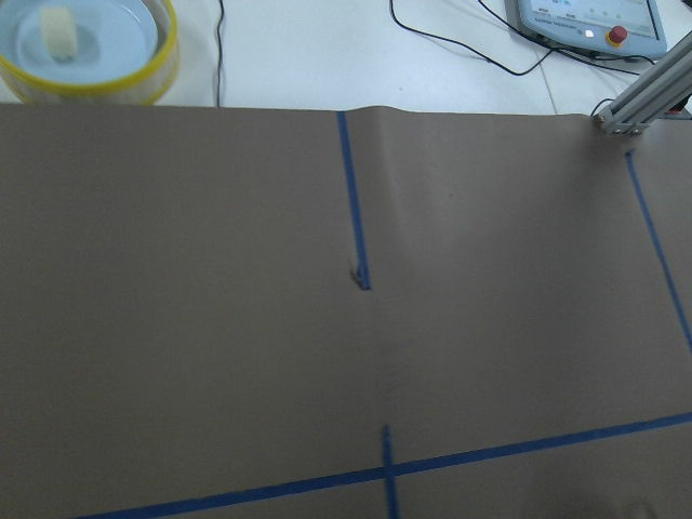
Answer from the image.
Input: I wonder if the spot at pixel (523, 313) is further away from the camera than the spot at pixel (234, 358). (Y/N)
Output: Y
